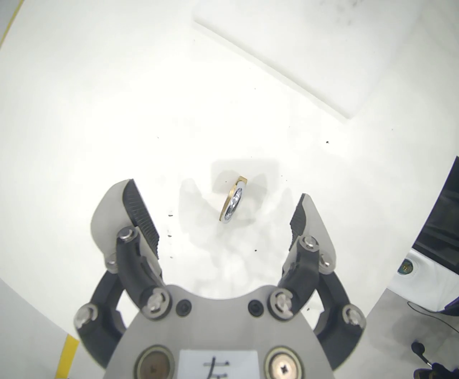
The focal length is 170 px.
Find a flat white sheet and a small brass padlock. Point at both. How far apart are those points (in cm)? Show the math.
Flat white sheet: pixel (279, 65), depth ≈ 17.3 cm
Small brass padlock: pixel (232, 201), depth ≈ 17.5 cm
Difference in the image plane ≈ 14.9 cm
Depth difference = 17.5 − 17.3 = 0.2 cm
Straight-line distance = √(difference in the image plane² + depth difference²) = √(14.9² + 0.2²) = 14.9 cm
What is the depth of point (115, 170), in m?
0.195
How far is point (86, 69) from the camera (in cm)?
18.8
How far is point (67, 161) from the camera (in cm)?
19.8
